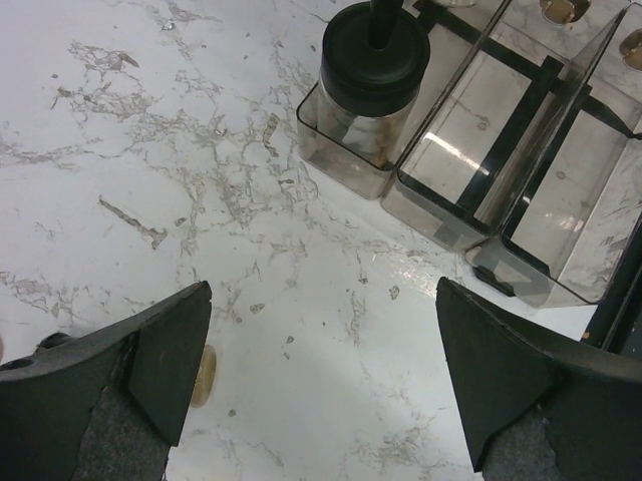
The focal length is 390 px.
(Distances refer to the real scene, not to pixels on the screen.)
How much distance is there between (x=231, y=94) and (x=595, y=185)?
319 mm

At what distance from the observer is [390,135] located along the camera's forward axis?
26.7cm

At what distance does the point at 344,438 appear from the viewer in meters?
0.28

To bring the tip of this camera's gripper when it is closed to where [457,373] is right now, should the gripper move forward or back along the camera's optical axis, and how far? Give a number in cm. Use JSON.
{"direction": "back", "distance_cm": 2.4}

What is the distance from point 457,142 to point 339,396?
0.741ft

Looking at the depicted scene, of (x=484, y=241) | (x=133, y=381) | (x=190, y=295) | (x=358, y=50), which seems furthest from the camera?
(x=484, y=241)

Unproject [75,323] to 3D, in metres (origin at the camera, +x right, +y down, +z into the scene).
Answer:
(-0.182, 0.059, 0.282)

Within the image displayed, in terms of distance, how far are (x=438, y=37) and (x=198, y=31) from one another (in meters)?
0.22

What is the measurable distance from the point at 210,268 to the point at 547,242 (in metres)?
0.27

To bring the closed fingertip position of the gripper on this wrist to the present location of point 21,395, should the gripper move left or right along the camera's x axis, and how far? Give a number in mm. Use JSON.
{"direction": "left", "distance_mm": 44}

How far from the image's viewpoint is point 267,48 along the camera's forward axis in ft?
1.13

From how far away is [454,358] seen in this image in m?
0.13

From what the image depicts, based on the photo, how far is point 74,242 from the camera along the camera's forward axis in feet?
0.97

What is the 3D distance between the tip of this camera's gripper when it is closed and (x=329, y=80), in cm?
13.4

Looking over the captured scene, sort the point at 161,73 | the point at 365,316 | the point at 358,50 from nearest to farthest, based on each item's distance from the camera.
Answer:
the point at 358,50 < the point at 365,316 < the point at 161,73

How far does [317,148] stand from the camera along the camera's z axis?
286 millimetres

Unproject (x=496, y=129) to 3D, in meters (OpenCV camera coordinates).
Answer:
(0.146, -0.097, 0.338)

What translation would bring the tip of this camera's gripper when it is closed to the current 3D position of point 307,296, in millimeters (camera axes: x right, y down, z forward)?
(-13, 22, 147)

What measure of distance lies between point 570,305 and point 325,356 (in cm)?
17.4

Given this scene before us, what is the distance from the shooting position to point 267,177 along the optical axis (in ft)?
1.04

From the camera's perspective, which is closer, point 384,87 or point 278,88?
point 384,87

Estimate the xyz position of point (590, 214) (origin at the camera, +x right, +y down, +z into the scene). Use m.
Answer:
(0.220, -0.023, 0.326)

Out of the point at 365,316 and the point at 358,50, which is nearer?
the point at 358,50

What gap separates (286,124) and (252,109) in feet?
0.10

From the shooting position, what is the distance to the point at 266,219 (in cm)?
30.8

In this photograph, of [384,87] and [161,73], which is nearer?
[384,87]

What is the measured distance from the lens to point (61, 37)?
0.33 metres
